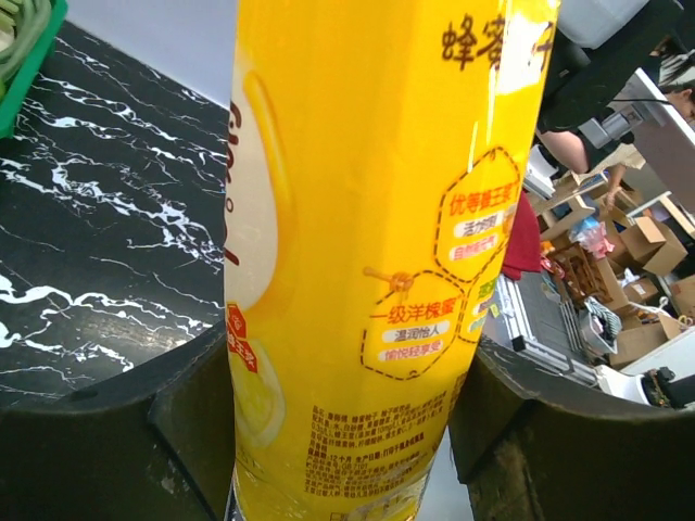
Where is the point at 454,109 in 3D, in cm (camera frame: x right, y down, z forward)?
(1.5, -2.3, 6.1)

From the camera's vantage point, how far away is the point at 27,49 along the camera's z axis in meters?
0.42

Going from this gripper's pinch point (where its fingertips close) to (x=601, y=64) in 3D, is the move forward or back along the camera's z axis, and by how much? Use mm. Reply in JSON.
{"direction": "forward", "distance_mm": 197}

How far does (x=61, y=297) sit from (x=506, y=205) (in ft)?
1.40

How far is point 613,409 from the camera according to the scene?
6.6cm

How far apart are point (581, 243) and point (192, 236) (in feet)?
11.50

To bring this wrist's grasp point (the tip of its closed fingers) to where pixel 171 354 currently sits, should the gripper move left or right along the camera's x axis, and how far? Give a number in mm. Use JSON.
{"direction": "left", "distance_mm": 41}

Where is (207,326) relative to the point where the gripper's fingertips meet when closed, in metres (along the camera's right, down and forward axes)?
(-0.151, 0.047, 0.308)

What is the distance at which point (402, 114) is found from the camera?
0.06 metres

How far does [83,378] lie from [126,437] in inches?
14.24

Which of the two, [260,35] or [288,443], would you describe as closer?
[260,35]

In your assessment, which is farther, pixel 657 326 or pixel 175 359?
pixel 657 326

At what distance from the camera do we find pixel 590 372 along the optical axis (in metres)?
0.91

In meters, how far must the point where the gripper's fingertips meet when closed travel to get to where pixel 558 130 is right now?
0.36

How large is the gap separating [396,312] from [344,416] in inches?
1.01

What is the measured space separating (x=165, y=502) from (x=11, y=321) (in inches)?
14.50

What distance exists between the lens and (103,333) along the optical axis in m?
0.39

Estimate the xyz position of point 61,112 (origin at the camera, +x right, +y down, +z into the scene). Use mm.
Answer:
(-333, -176, 484)

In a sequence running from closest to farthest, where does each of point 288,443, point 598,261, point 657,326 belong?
point 288,443
point 657,326
point 598,261

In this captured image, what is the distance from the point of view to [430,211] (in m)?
0.07

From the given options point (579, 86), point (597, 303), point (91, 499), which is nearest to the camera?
point (91, 499)

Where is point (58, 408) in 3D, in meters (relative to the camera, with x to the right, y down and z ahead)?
(-0.045, 0.022, 0.065)

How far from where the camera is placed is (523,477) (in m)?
0.07

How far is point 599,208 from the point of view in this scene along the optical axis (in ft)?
11.87

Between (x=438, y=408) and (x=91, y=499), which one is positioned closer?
(x=91, y=499)

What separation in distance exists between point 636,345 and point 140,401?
351.4 cm

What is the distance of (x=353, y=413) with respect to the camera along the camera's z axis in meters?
0.08
